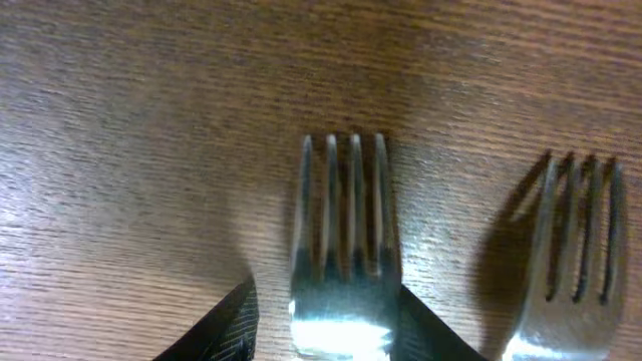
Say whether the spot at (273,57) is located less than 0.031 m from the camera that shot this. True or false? False
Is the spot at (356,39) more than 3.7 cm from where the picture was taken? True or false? True
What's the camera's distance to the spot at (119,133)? 7.6 cm
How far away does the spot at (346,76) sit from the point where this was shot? 7.3 cm
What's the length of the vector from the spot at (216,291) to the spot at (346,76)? 7.0 cm
